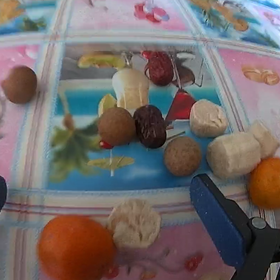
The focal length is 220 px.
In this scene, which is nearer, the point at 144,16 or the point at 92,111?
the point at 92,111

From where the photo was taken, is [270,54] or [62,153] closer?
[62,153]

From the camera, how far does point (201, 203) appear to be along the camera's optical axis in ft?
0.339

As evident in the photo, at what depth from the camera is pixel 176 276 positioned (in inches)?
3.84

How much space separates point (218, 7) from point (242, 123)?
7.80 inches

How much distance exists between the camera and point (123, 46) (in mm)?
172

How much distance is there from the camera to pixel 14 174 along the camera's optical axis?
109mm

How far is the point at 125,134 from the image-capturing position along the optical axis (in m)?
0.118

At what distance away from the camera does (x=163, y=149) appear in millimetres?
132

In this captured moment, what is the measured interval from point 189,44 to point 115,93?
0.096 metres

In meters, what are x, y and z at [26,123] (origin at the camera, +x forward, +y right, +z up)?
(0.125, -0.072, 0.010)

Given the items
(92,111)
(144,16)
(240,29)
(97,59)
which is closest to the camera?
(92,111)

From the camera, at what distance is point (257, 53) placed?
0.205m

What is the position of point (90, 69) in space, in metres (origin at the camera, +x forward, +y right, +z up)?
(0.154, -0.037, 0.053)

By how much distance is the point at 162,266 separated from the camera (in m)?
0.100

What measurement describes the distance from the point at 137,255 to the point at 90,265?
1.35 inches
